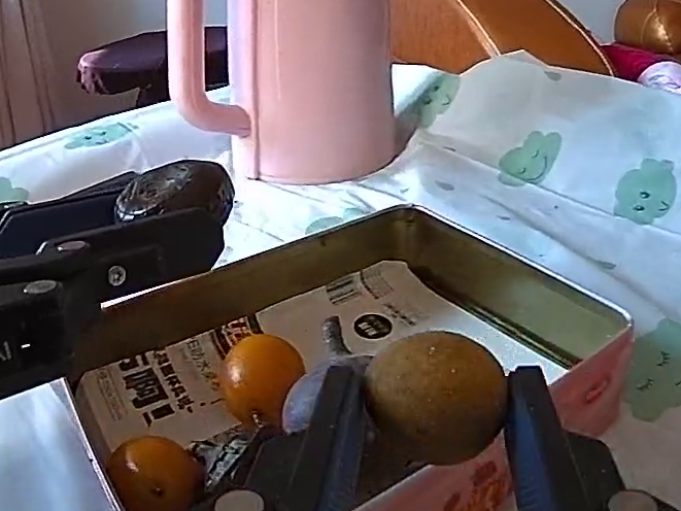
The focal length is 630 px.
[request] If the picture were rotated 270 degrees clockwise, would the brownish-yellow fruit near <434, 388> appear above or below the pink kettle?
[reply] above
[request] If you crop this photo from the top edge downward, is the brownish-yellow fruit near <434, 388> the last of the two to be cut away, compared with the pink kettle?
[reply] yes
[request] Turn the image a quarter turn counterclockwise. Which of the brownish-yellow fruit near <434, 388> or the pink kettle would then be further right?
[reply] the brownish-yellow fruit
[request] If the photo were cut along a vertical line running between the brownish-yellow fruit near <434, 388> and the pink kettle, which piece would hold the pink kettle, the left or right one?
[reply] left
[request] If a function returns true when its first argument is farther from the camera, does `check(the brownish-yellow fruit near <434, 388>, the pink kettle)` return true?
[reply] no
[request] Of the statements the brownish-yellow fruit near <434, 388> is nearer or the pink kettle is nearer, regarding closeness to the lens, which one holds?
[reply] the brownish-yellow fruit is nearer
